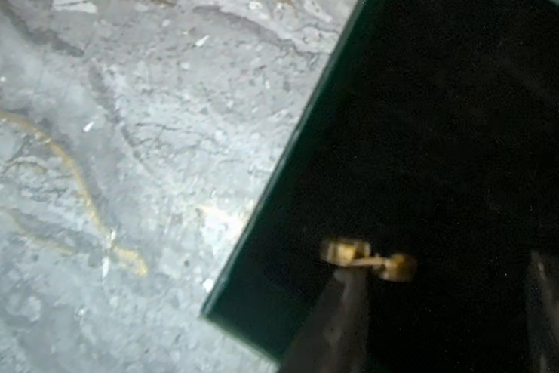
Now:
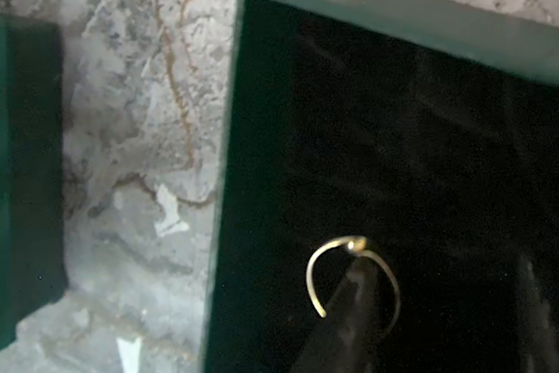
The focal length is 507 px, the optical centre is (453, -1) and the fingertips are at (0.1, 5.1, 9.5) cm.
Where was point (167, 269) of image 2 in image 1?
[51, 43]
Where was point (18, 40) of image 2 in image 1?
out of view
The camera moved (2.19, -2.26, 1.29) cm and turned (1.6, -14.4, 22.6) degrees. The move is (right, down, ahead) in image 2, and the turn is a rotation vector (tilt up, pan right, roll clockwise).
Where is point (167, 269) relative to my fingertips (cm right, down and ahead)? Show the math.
In image 1: (51, 43)
Lens distortion: small, but non-square pixels can throw off triangulation
Depth by eye ≈ 14.2 cm
Right of the camera ≈ -8.0 cm
Down from the camera ≈ 7.1 cm
Offset = (right, down, depth) - fingertips = (-8.0, 7.1, 14.2) - (0.1, 5.1, 9.5) = (-8.1, 2.0, 4.7) cm
Would closing now pinch that exact spot? no
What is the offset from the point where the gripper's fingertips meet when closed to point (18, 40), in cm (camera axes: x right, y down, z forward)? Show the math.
In image 1: out of view, so can't triangulate
Depth by eye ≈ 13.7 cm
Right of the camera = (x - centre x) × depth / focal length = (18 - 453) × 13.7 / 507 = -11.8 cm
Down from the camera = (y - centre y) × depth / focal length = (40 - (-1)) × 13.7 / 507 = 1.1 cm
Offset = (right, down, depth) - fingertips = (-11.8, 1.1, 13.7) - (0.1, 5.1, 9.5) = (-11.9, -4.0, 4.2) cm
Would closing now pinch that exact spot? no
